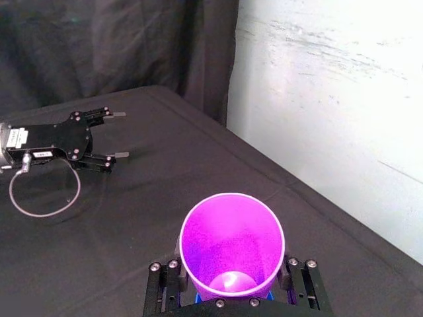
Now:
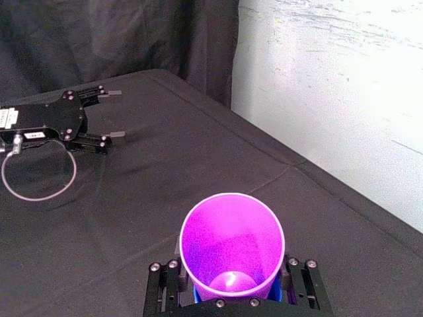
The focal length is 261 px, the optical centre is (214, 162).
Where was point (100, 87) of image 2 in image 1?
[105, 108]
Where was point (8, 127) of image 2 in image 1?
[19, 146]
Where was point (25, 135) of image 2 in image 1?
[34, 154]
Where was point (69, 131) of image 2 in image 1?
[76, 151]
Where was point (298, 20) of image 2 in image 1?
[292, 45]
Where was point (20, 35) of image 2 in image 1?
[25, 52]
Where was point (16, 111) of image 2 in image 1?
[26, 132]
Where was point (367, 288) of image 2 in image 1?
[354, 305]
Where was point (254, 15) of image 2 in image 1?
[250, 37]
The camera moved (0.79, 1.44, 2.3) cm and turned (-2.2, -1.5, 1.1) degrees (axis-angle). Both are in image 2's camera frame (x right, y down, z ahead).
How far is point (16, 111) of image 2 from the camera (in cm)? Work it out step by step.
Match in image 1: (26, 132)
Lens distortion: small
Corrected for the turn = (26, 132) rotated by (2.2, 1.5, -1.1) degrees = (35, 126)
Disparity in x = 35 - 16 = 19 px
Pixels from centre = 35 - 214 = -179 px
Depth = (focal length × move right - pixels from centre × move ahead) / disparity = (261 × 0.79 - (-179) × 2.3) / 19 = (206.19 - (-411.7)) / 19 = 617.89 / 19 = 32.5 cm
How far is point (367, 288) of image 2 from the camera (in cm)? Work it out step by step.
Match in image 1: (354, 305)
Lens distortion: small
Corrected for the turn = (354, 305) rotated by (2.2, 1.5, -1.1) degrees = (363, 291)
Disparity in x = 363 - 367 = -4 px, too small to triangulate
Depth by eye ≈ 27.6 cm
